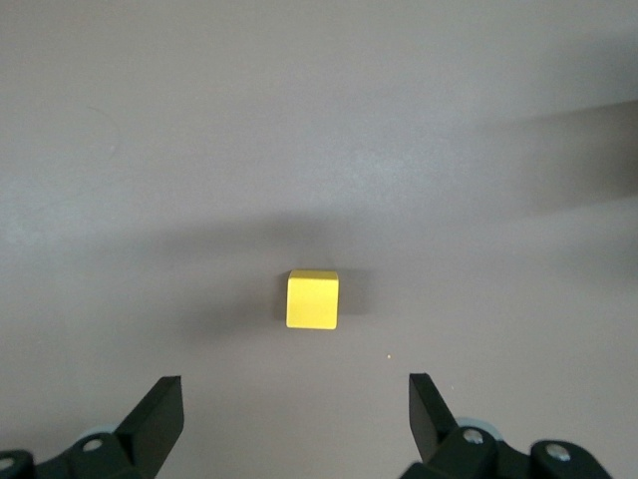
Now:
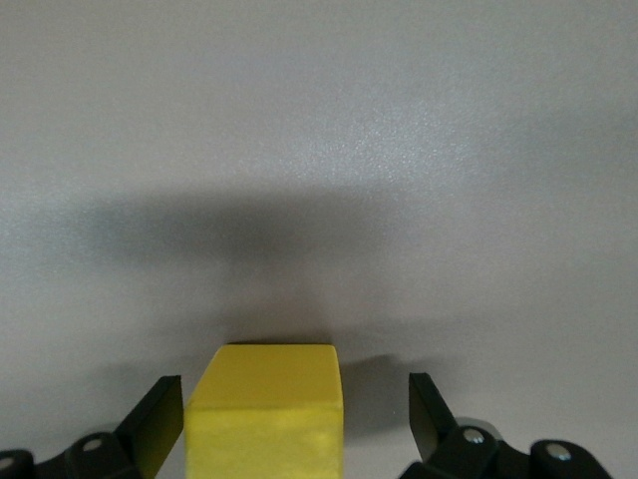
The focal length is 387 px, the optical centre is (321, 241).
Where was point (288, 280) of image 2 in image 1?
[322, 242]
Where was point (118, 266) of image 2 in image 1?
[259, 233]
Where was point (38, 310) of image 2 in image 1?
[228, 249]
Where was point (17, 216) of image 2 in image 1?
[224, 213]
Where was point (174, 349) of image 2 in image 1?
[278, 266]
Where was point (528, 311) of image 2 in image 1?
[413, 258]
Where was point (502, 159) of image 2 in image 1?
[403, 199]
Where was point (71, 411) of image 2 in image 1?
[236, 289]
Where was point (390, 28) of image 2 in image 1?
[363, 152]
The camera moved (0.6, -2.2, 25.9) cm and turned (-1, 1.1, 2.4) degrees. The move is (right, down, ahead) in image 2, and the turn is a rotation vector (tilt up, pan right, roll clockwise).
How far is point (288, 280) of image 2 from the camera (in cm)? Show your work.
Same point in image 1: (322, 242)
Lens distortion: small
With the camera's turn undone = (322, 242) rotated by (1, -1.1, -2.4) degrees = (314, 235)
Disparity in y = 235 - 280 = -45 px
Pixels from centre = 235 - 241 = -6 px
Depth = (focal length * move down - pixels from centre * move ahead) / disparity = (387 * (-2.2) - (-6) * 25.9) / (-45) = (-851.4 - (-155.4)) / (-45) = -696 / (-45) = 15.5 cm
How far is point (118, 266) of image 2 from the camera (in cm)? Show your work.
Same point in image 1: (259, 233)
Lens distortion: small
With the camera's turn undone = (259, 233) rotated by (1, -1.1, -2.4) degrees = (251, 229)
Disparity in x = 251 - 118 = 133 px
Pixels from centre = 251 - 321 = -70 px
Depth = (focal length * move right - pixels from centre * move ahead) / disparity = (387 * 0.6 - (-70) * 25.9) / 133 = (232.2 - (-1813)) / 133 = 2045.2 / 133 = 15.4 cm
